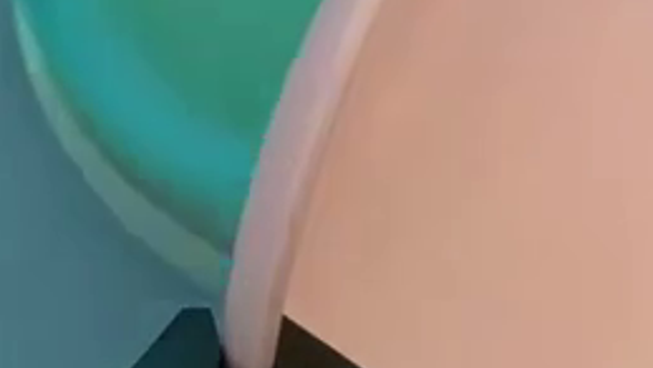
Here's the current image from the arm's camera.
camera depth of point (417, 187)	122 mm
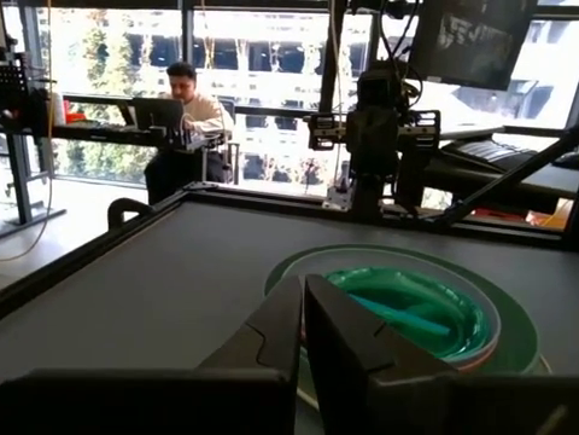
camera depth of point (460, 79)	1050 mm
